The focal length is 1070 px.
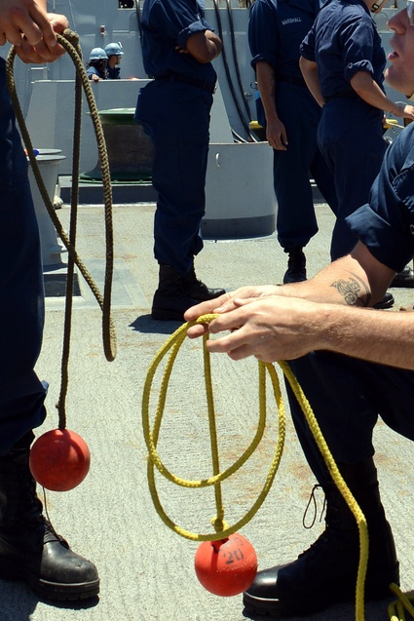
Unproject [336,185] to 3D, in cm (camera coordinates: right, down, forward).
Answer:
(56, -53, 458)

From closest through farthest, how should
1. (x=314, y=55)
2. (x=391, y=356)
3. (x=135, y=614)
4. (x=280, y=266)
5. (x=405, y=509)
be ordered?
(x=391, y=356), (x=135, y=614), (x=405, y=509), (x=314, y=55), (x=280, y=266)

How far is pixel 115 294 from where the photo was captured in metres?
5.34

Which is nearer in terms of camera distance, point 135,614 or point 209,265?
point 135,614

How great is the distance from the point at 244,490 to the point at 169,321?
6.81 ft

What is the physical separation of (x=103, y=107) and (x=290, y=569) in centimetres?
1076

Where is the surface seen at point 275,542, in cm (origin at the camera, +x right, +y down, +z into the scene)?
(15, 50, 246)

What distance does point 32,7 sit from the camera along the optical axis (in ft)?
5.98

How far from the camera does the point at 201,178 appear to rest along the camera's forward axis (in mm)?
4940

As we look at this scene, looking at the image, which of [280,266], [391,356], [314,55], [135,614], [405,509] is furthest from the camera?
[280,266]

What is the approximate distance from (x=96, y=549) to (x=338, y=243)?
6.91 ft

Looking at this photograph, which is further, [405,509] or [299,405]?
[405,509]

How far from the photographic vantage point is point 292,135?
17.2ft

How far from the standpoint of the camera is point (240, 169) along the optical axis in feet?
25.1

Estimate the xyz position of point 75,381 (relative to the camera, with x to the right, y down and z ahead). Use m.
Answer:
(-0.45, 0.24, 3.78)

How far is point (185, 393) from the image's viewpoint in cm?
359

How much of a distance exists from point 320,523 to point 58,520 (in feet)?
2.01

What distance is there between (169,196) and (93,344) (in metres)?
0.93

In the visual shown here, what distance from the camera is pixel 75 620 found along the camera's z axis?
2.16m

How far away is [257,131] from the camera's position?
697 centimetres

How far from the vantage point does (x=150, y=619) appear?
7.09 feet

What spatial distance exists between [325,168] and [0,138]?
3313 mm

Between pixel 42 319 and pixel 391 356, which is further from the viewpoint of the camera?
pixel 42 319
